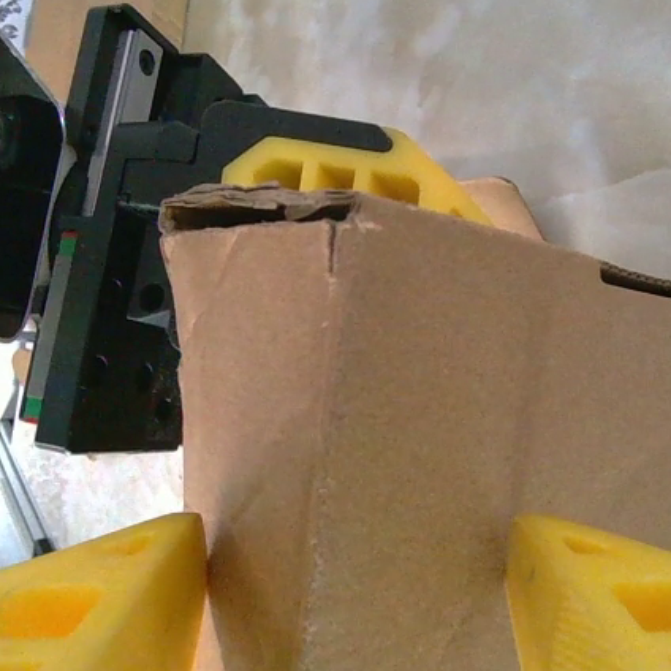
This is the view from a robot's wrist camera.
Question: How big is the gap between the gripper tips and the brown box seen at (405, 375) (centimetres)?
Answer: The brown box seen at (405, 375) sits 2.9 centimetres from the gripper's fingertips.

